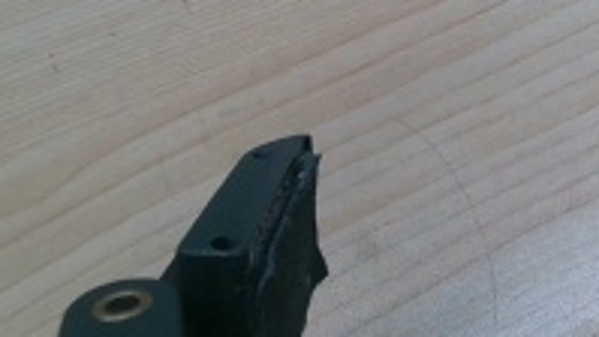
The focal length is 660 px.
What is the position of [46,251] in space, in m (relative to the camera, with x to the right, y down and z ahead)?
(-0.061, 0.020, 0.174)

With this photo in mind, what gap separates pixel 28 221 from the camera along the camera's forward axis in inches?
7.08

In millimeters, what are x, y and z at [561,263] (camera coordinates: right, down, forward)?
(57, 21, 136)

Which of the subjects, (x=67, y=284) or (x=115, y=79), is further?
(x=115, y=79)

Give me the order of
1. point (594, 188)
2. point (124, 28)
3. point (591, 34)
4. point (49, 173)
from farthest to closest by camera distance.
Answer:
point (124, 28)
point (49, 173)
point (591, 34)
point (594, 188)

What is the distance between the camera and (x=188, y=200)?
0.171 metres

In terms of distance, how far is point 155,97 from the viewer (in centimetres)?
19.1

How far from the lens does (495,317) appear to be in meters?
0.134

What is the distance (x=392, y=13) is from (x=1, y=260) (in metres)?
0.120

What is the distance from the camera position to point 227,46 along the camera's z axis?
0.639 feet

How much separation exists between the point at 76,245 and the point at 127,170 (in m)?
0.023

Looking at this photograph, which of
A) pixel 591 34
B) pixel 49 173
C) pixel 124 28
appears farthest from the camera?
pixel 124 28

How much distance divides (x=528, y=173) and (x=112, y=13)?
138mm

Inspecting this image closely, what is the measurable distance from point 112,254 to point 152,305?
0.335 feet

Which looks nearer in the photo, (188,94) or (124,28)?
(188,94)

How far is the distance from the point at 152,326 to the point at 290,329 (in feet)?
0.084

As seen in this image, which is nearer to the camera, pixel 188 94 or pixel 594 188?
pixel 594 188

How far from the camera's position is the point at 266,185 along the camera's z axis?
0.087m

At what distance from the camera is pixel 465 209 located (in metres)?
0.149

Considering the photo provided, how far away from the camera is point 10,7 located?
22.7 cm

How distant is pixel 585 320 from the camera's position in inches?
5.07

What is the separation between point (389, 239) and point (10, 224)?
0.323 feet

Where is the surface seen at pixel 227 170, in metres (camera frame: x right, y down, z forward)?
(-0.018, 0.000, 0.172)
